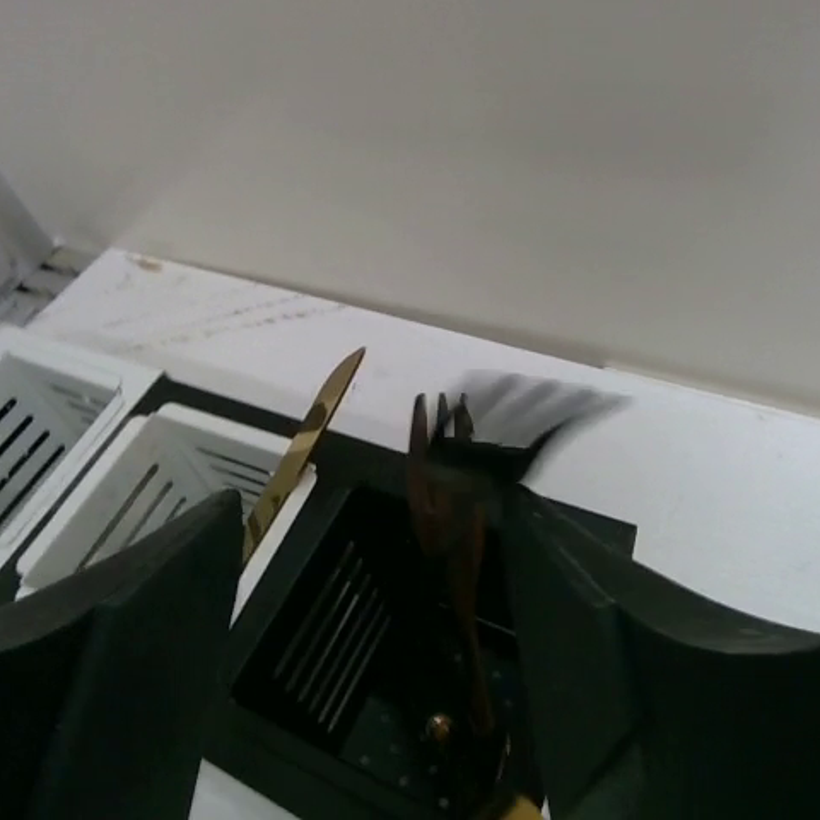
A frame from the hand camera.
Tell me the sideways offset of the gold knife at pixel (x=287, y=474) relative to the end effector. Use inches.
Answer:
1.2 in to the left.
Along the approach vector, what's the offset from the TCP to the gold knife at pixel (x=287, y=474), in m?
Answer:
~0.047 m.
